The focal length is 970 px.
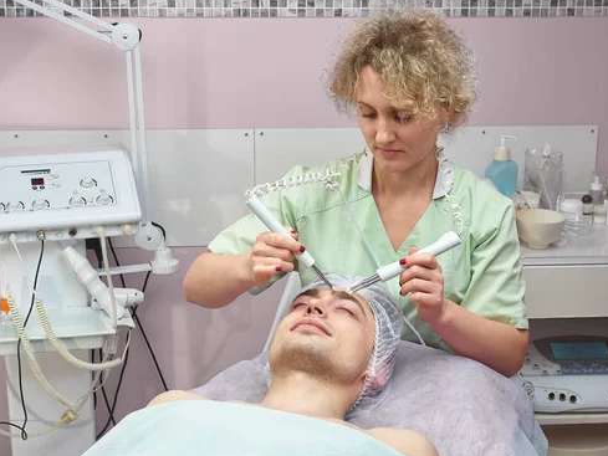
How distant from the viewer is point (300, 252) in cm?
165

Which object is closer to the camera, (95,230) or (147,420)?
(147,420)

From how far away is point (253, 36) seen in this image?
2422mm

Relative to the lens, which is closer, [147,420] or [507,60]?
[147,420]

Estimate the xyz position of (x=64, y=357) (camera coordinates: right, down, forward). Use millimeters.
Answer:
(-517, 279, 2100)

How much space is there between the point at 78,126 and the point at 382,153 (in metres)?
0.97

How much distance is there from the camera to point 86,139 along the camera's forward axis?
245 centimetres

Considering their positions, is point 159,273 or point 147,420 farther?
point 159,273

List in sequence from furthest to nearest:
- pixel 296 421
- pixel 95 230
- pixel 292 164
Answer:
1. pixel 292 164
2. pixel 95 230
3. pixel 296 421

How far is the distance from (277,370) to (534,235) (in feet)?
2.63

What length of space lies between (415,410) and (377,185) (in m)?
0.49

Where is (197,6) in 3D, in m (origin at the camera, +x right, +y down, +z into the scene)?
(-0.26, -0.54, 2.39)

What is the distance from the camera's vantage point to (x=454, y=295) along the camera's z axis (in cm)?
189

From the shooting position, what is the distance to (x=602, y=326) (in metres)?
2.49

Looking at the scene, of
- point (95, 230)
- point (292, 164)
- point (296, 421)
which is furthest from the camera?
point (292, 164)

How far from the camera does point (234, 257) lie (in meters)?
1.86

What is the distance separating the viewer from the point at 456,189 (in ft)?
6.27

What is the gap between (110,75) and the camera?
2.42m

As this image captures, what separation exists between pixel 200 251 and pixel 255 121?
14.7 inches

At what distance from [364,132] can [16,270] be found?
2.83 ft

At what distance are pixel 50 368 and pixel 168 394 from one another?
643 mm

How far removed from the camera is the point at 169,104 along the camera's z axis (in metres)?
2.45

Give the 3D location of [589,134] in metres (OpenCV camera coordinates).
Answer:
(0.75, -0.25, 2.56)
